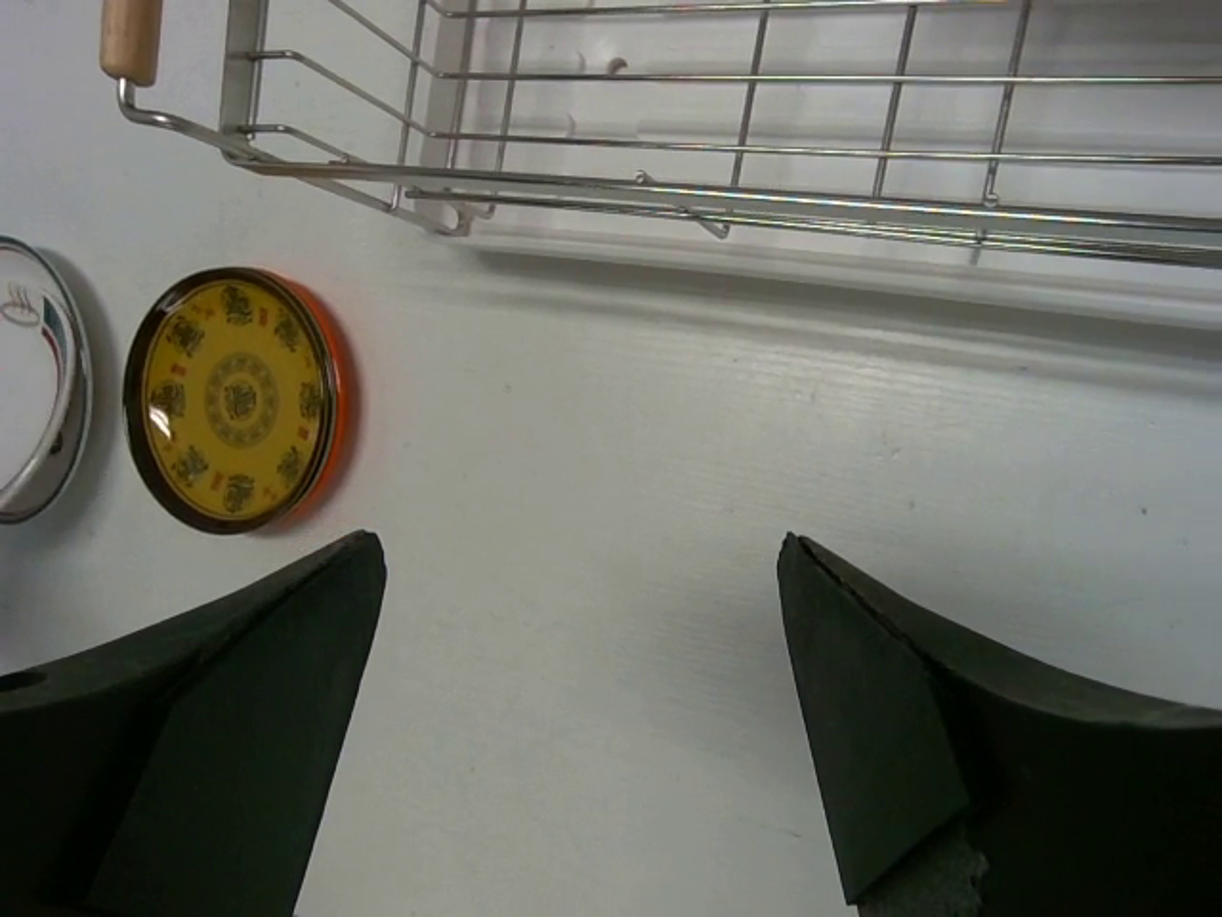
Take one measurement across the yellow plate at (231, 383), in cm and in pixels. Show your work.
Actual size ≈ 15.1 cm
Edge pixels: (231, 268), (231, 532)
Size in the image = 532 − 268 = 264 px
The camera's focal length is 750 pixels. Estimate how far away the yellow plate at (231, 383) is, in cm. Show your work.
Distance = focal length × actual size / size in the image = 750 × 15.1 / 264 = 42.9 cm
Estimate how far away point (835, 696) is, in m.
0.116
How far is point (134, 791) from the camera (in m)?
0.073
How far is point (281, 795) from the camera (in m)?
0.105
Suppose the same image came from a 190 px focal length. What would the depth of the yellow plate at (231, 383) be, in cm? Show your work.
Distance = focal length × actual size / size in the image = 190 × 15.1 / 264 = 10.9 cm
